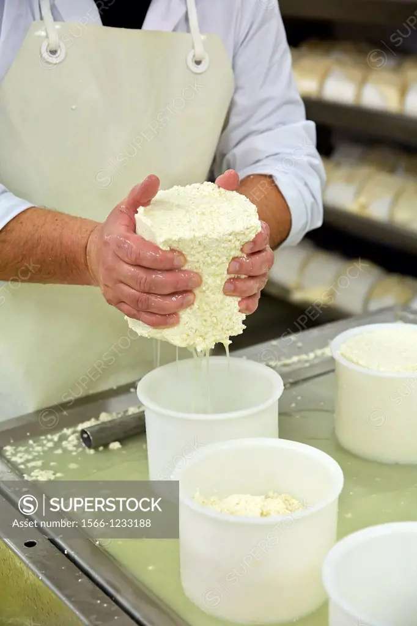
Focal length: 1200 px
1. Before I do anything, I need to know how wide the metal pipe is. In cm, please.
2.2
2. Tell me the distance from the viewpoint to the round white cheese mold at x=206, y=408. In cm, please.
114.9
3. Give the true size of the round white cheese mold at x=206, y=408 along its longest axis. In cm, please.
13.3
